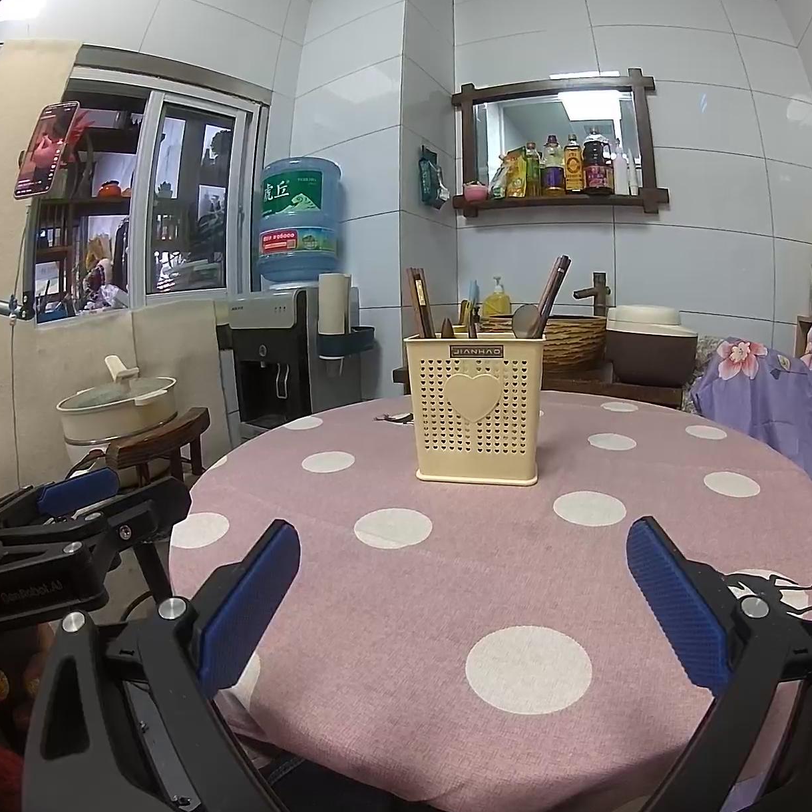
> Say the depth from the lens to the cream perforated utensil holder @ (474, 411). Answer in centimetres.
~41.5 cm
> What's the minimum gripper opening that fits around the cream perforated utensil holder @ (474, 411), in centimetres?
~13.1 cm
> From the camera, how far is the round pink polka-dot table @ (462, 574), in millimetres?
~283 mm
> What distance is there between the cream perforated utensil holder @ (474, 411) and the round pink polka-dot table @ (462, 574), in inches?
~7.0 in
